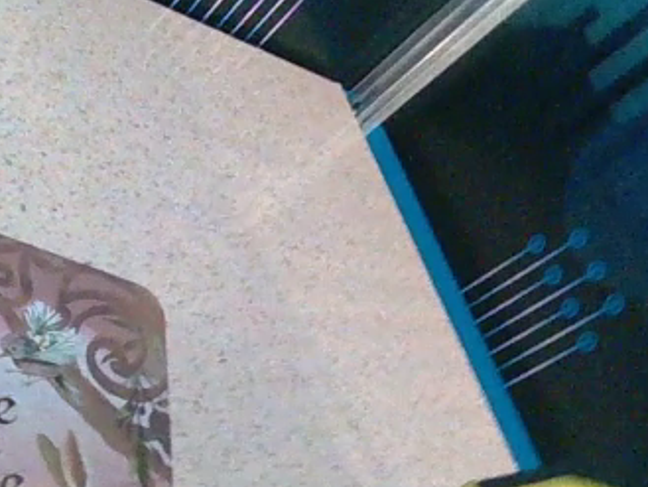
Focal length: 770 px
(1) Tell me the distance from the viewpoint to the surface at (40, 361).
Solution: The depth is 11.3 in.
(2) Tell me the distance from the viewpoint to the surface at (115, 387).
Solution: The depth is 12.0 in.
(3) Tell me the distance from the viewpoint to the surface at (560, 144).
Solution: The depth is 30.2 in.
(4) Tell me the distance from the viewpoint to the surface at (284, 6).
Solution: The depth is 29.9 in.
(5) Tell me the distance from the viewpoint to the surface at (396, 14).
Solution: The depth is 32.3 in.
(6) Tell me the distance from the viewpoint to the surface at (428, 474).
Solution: The depth is 22.6 in.
